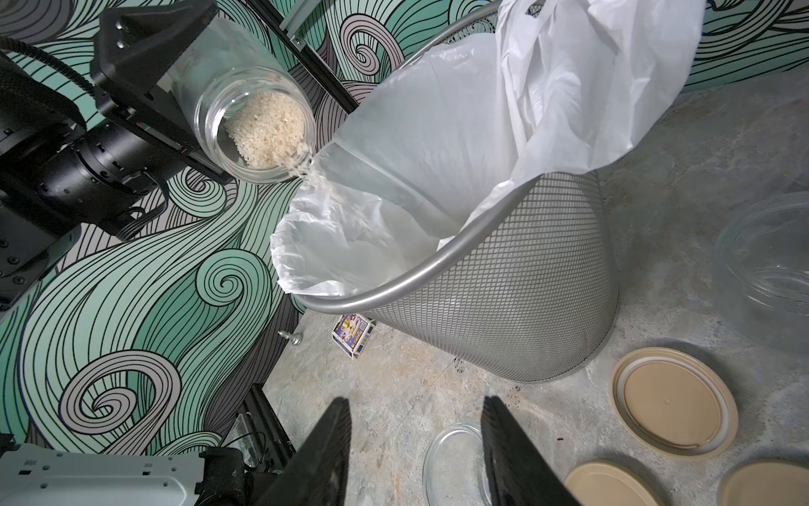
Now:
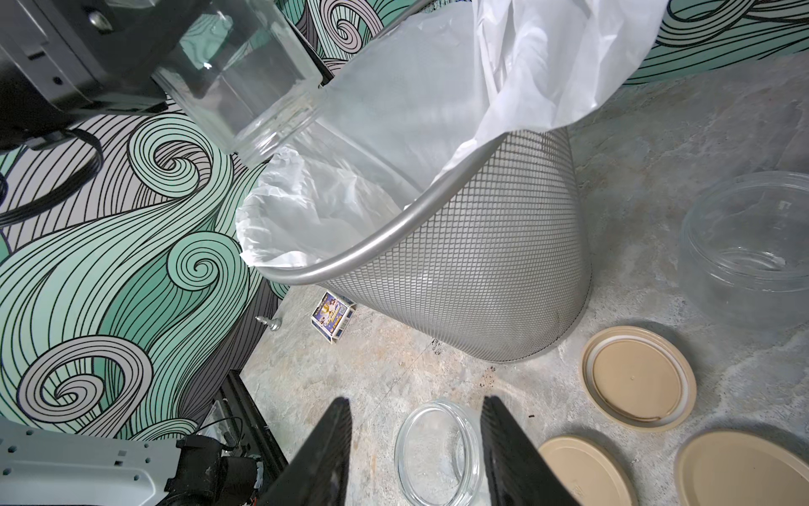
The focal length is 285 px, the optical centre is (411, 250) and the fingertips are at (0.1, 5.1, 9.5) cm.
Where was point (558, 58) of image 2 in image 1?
[591, 100]
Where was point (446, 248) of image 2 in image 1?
[480, 278]
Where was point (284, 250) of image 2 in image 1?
[318, 277]
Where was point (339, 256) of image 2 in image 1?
[378, 289]
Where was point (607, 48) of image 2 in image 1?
[640, 90]
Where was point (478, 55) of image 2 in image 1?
[501, 84]
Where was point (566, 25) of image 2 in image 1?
[598, 67]
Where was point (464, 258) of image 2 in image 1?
[496, 286]
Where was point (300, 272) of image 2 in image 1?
[339, 302]
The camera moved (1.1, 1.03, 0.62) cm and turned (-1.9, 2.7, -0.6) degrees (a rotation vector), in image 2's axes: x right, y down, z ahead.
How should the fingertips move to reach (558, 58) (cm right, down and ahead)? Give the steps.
Match in image 1: (591, 100)
Lens distortion: small
With the camera's turn undone = (591, 100) rotated by (1.9, -2.7, 0.6) degrees = (577, 94)
Parallax in y = 94 − 58 = 36 px
Pixels from centre = 94 − 250 = -156 px
Depth = (focal length × move down − pixels from centre × move ahead) ÷ parallax = (285 × 1.03 − (-156) × 0.62) ÷ 36 = (293.55 − (-96.72)) ÷ 36 = 390.27 ÷ 36 = 10.8 cm
Right of the camera ≈ 5.5 cm
Down from the camera ≈ -6.8 cm
Offset = (right, down, depth) − fingertips = (5.5, -6.8, 10.8) − (0.1, 5.1, 9.5) = (5.4, -11.9, 1.3) cm
If I closed now, would that point be between the fingertips? no
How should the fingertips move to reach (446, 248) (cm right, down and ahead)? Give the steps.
Match in image 1: (480, 278)
Lens distortion: small, but non-square pixels can throw off triangulation
Depth ≈ 15.1 cm
Right of the camera = (x − centre x) × depth ÷ focal length = (446 − 411) × 15.1 ÷ 285 = 1.9 cm
Down from the camera = (y − centre y) × depth ÷ focal length = (248 − 250) × 15.1 ÷ 285 = -0.1 cm
Offset = (right, down, depth) − fingertips = (1.9, -0.1, 15.1) − (0.1, 5.1, 9.5) = (1.8, -5.2, 5.6) cm
If I closed now, would that point be between the fingertips? no
